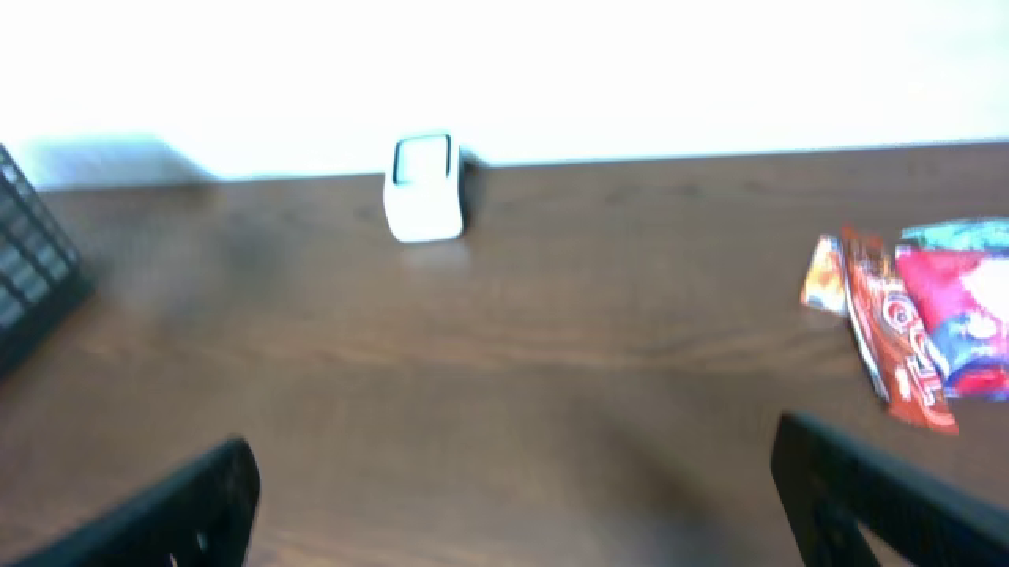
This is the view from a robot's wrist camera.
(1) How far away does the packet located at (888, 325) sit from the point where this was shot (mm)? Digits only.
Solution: 413
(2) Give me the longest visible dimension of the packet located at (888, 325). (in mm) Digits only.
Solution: 171
